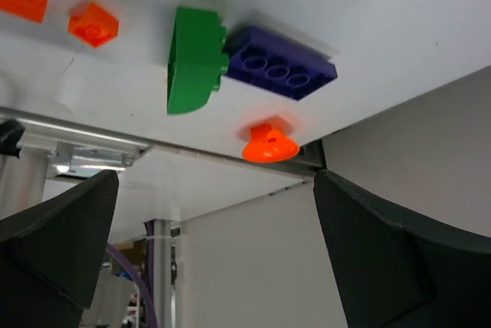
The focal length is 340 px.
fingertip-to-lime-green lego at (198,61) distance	4.9 centimeters
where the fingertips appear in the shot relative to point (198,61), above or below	below
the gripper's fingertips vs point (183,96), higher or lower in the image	lower
